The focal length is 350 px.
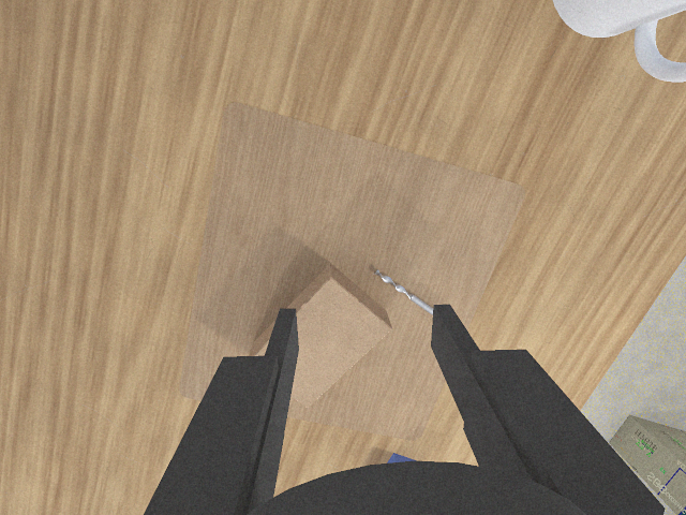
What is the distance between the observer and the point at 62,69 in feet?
0.757

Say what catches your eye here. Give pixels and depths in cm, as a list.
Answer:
- box [329, 332]: 26.6 cm

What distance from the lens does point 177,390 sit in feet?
1.027

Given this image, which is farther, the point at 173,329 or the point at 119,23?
the point at 173,329

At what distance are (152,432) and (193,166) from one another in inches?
9.83

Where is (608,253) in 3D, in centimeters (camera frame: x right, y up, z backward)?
(21.7, 0.3, -29.1)

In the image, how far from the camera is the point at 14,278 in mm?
274

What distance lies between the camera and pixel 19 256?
269mm

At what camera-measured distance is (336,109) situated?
9.72 inches

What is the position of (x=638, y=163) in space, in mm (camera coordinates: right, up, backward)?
(223, 71, -269)

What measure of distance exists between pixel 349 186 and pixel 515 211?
13.0 cm

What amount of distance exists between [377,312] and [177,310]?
164 mm

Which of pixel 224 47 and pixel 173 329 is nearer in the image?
pixel 224 47

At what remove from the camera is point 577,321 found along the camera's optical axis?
310 mm

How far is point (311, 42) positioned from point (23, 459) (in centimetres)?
44.6

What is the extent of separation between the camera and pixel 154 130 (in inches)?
9.65

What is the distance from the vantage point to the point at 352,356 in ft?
0.897
